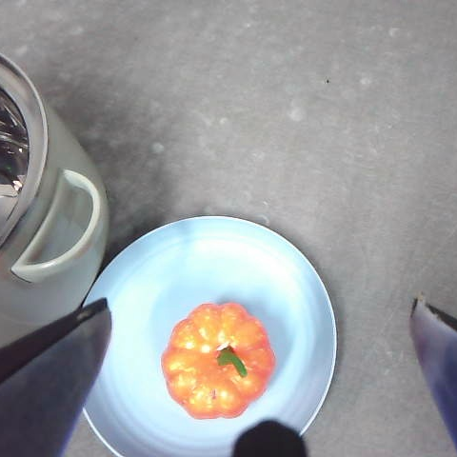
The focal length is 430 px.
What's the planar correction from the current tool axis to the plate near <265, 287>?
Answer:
3 millimetres to the right; 109 millimetres down
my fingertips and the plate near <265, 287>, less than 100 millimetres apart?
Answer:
no
